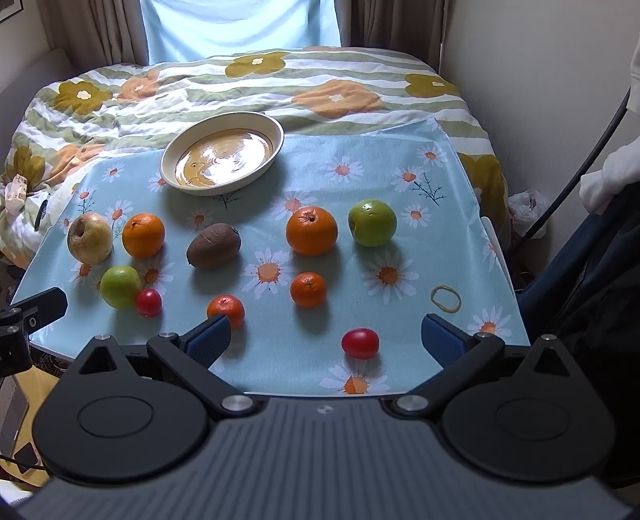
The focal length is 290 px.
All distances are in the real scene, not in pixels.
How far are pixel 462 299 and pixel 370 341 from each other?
123 millimetres

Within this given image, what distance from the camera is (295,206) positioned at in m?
0.388

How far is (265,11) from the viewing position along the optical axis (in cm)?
122.4

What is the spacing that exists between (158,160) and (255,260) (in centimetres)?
29.9

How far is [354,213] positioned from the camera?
0.328 m

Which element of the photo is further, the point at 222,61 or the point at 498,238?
the point at 222,61

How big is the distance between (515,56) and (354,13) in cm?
88.1

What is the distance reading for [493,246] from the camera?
30.4cm

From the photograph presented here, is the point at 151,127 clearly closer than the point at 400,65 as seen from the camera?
Yes

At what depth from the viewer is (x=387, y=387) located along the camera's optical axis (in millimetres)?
253

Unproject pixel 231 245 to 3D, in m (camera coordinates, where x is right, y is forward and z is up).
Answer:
(-0.102, 0.322, 0.001)

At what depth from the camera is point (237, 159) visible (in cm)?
43.8

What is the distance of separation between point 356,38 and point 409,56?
326 millimetres

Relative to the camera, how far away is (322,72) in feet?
3.310

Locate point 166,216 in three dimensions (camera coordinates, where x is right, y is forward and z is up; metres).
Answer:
(-0.223, 0.383, 0.042)

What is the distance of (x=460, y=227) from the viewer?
36.3 cm

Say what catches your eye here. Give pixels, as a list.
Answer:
- small mandarin (226, 310)
- daisy-print cloth (360, 192)

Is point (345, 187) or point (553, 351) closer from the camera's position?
point (553, 351)
